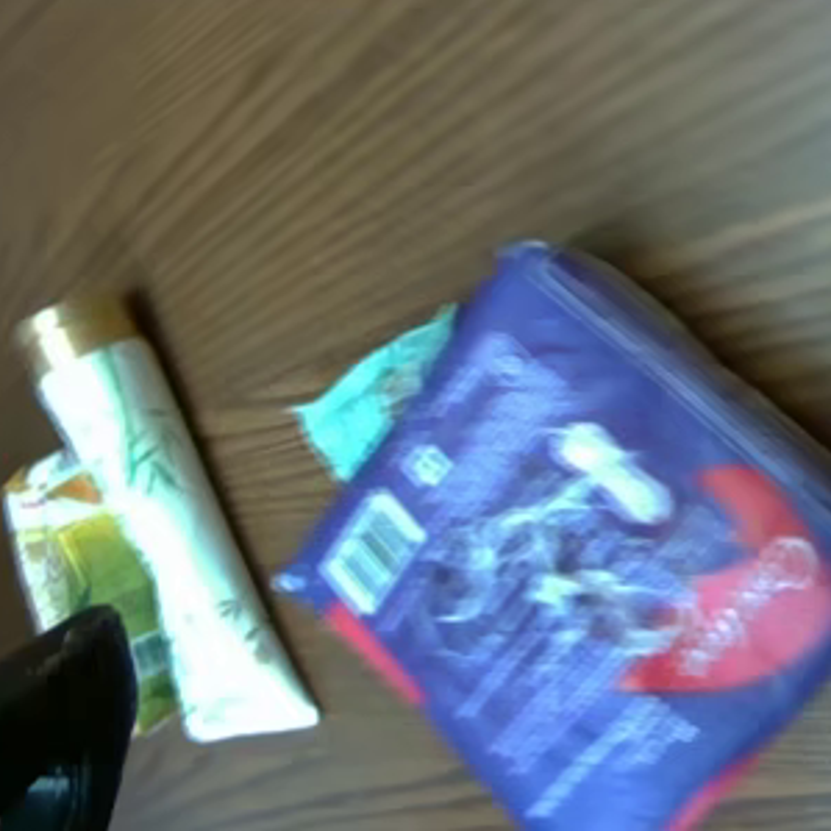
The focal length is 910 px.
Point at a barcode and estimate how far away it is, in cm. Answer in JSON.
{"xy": [384, 537], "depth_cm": 26.1}
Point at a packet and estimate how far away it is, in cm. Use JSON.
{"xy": [593, 557], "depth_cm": 22.7}
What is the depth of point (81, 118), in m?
0.419
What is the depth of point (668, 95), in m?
0.255
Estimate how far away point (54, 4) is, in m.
0.416
